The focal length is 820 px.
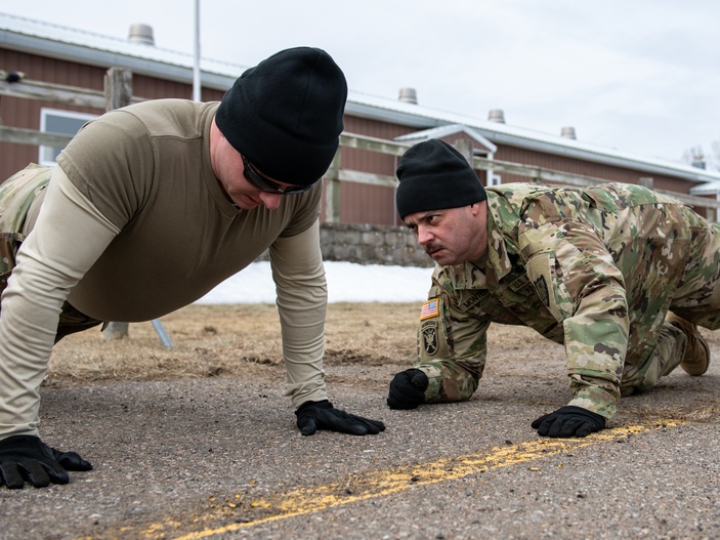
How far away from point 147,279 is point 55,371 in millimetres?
1916

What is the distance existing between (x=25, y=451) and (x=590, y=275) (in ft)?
5.99

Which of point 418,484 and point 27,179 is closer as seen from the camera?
point 418,484

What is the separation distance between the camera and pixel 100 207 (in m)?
2.19

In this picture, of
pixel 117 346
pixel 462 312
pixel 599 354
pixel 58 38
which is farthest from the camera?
pixel 58 38

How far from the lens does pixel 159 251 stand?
8.19 ft

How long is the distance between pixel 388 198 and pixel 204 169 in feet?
45.0

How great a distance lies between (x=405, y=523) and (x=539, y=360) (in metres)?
3.62

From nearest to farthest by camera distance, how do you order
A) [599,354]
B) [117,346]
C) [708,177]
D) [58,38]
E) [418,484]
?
[418,484], [599,354], [117,346], [58,38], [708,177]

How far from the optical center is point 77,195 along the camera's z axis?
2.14m

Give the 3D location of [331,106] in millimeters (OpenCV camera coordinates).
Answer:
(-78, -453, 2279)

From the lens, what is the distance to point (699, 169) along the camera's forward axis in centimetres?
2663

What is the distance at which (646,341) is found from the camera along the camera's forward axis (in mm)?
3597

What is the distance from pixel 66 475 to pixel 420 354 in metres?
1.72

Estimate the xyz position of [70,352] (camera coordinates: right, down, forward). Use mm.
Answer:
(-1685, 483, 4935)

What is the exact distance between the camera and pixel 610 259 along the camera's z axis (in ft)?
9.64

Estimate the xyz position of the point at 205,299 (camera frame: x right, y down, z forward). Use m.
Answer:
(-1.49, 0.29, 8.09)

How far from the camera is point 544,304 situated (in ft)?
10.6

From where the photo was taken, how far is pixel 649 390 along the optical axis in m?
3.85

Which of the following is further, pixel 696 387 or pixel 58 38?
pixel 58 38

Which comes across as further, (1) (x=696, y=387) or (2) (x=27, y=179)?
(1) (x=696, y=387)

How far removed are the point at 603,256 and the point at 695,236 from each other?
93 centimetres

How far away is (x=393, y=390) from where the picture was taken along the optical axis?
3.25 metres
